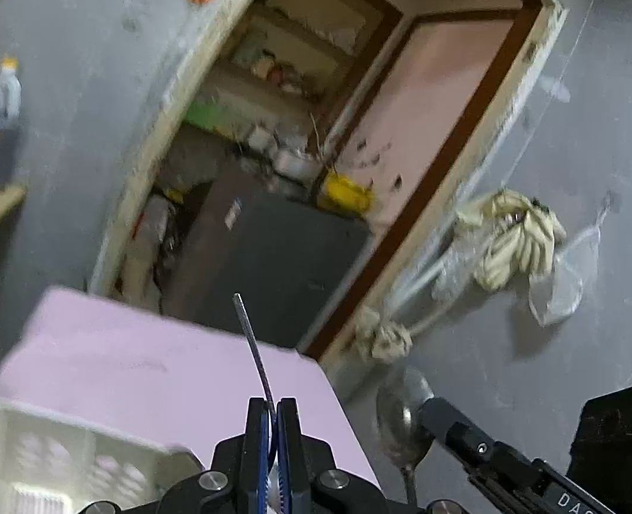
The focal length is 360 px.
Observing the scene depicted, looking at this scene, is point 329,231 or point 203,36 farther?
point 329,231

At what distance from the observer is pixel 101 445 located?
165 mm

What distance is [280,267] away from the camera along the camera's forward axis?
1293 millimetres

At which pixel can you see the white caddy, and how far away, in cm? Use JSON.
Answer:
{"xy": [40, 465], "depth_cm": 15.5}

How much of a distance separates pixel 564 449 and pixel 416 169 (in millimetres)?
1083

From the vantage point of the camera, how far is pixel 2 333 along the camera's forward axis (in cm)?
64.1

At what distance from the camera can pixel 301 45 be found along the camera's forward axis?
6.070 feet

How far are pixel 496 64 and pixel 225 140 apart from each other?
4.699 ft

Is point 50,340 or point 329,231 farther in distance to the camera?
point 329,231

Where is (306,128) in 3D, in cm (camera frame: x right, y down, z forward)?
(-4.1, -76.0, 204.9)

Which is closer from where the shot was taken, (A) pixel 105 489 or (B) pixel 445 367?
(A) pixel 105 489

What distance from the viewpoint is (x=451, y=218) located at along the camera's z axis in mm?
956

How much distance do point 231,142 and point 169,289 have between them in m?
0.867

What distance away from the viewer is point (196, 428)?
0.349 m

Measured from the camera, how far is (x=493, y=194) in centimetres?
84.9

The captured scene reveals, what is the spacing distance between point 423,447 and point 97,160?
2.350 ft

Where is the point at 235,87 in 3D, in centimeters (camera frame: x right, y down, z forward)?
(-41.1, -95.9, 182.9)

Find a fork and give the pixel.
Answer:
(254, 347)

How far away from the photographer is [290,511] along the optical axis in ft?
0.218
